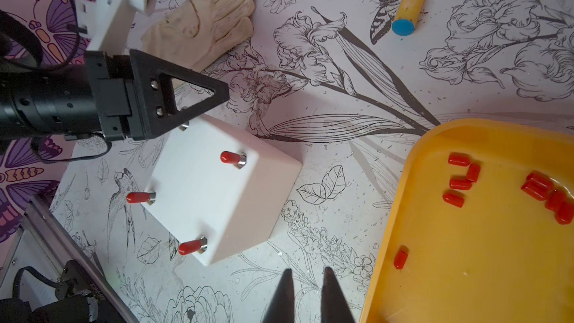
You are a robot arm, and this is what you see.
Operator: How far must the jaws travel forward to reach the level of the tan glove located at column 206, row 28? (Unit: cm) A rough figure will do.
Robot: 36 cm
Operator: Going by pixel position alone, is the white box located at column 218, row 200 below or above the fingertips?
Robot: above
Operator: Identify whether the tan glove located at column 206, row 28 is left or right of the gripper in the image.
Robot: left
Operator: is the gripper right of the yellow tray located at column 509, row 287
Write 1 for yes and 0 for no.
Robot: 0
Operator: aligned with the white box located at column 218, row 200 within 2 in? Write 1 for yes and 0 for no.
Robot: 0
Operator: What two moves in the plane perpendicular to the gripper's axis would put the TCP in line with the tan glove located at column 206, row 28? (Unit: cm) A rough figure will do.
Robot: left by 17 cm, up by 10 cm
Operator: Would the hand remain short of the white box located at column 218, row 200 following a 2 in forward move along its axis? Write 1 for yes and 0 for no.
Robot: 1
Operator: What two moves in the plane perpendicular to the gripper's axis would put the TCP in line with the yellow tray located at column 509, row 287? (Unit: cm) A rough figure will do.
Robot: right by 19 cm, down by 11 cm
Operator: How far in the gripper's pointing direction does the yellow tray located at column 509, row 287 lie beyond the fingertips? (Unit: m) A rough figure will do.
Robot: 0.07 m
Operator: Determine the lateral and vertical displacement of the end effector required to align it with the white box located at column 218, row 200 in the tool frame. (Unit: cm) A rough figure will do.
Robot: left by 8 cm, down by 4 cm
